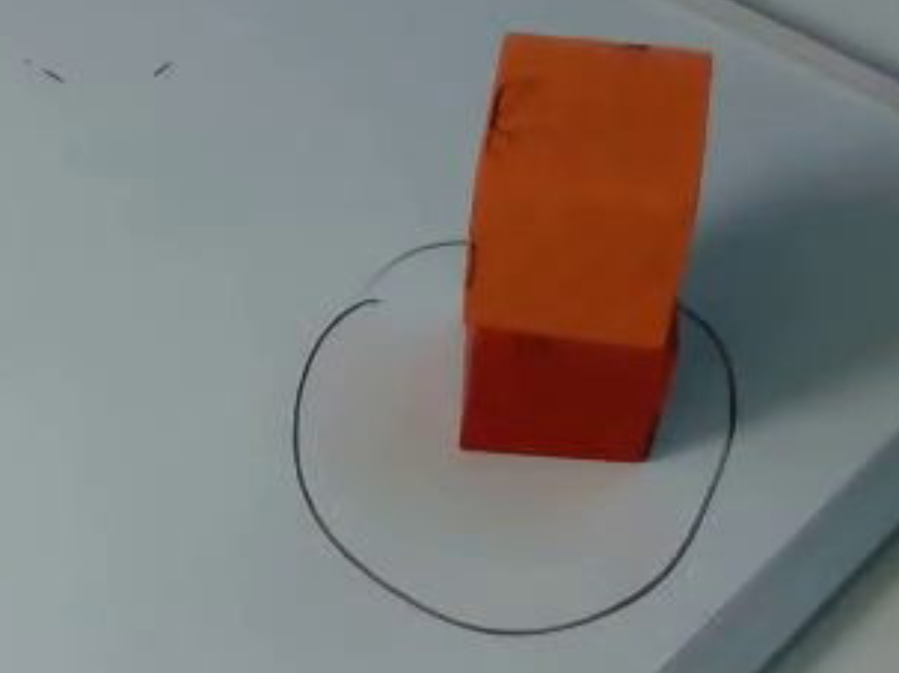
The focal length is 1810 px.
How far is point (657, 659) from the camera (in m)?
0.44
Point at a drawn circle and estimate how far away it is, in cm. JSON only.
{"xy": [514, 549], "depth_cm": 46.8}
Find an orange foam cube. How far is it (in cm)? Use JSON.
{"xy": [588, 194], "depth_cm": 40.8}
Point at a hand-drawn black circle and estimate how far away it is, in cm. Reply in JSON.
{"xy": [639, 594], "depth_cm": 45.7}
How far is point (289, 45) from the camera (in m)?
0.59
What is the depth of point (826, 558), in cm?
46.0
